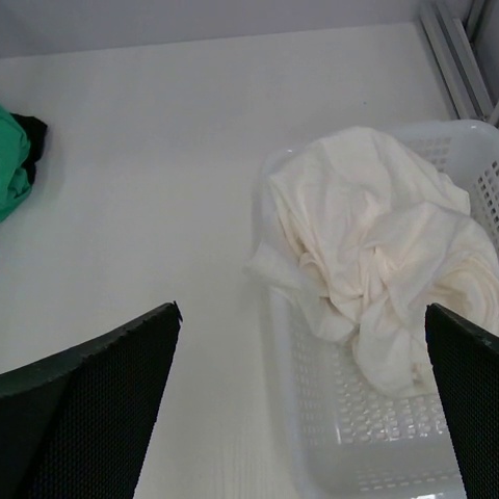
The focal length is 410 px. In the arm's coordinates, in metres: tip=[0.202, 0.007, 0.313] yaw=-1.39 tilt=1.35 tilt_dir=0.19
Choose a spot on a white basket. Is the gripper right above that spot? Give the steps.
White basket: at (361, 442)
Where the gripper would land: (314, 399)
Offset right in the picture ≈ 0.045 m
Offset up in the picture ≈ -0.035 m
Picture right, in the arm's axes = (cos(yaw), sin(yaw)) = (cos(-1.39), sin(-1.39)) = (0.180, -0.984)
Picture up, in the arm's axes = (-sin(yaw), cos(yaw)) = (0.984, 0.180)
Move = offset right * picture right + offset up * picture up = 0.045 * (0.180, -0.984) + (-0.035) * (0.984, 0.180) = (-0.026, -0.051) m
Target = tip + move = (0.202, 0.007) + (-0.026, -0.051) = (0.176, -0.044) m
Length of the move = sqrt((-0.026)^2 + (-0.051)^2) = 0.057 m
Lined up (within 0.02 m)? 0.057 >= 0.02, so no
